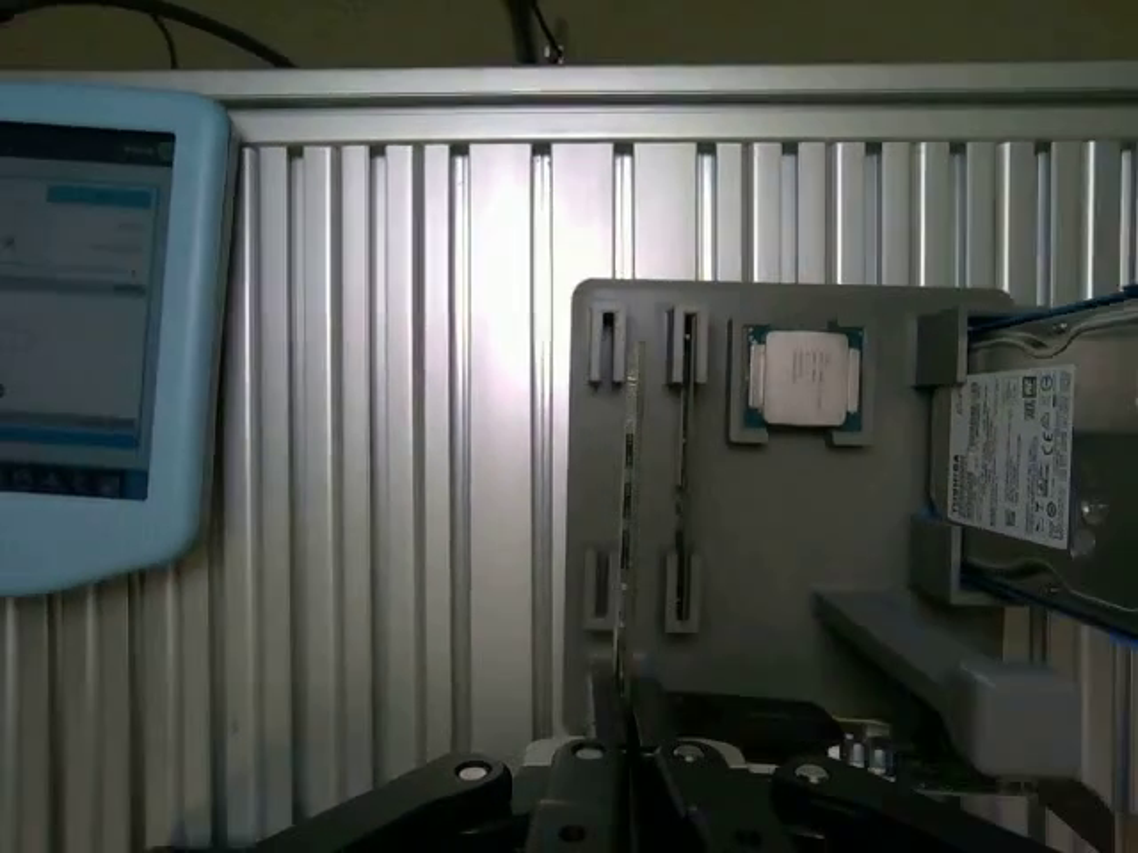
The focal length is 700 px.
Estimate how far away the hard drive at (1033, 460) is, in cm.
25.8
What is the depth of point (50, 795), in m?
0.340
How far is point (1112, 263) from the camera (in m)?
0.334
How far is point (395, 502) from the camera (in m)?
0.339
